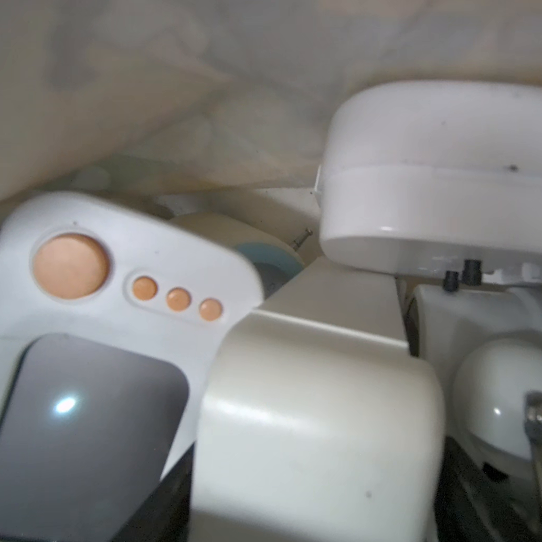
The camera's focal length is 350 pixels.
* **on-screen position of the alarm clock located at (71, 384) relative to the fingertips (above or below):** above
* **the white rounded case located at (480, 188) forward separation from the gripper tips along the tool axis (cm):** 1.0
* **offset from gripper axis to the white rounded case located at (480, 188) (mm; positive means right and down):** [32, -67]
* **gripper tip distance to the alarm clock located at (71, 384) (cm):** 6.7
